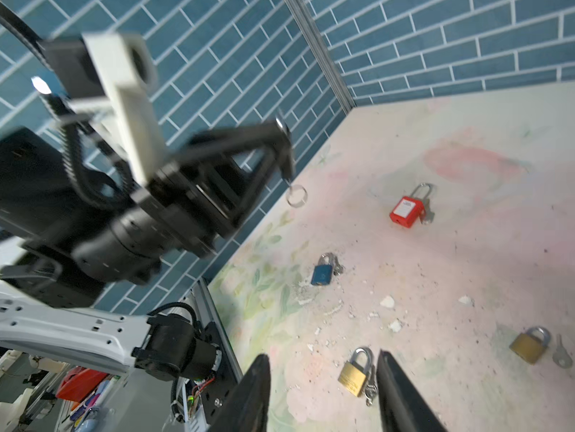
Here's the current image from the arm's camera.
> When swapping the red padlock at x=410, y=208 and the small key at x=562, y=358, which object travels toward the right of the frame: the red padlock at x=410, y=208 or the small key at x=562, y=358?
the red padlock
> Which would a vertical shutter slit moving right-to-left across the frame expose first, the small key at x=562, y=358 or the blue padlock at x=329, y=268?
the small key
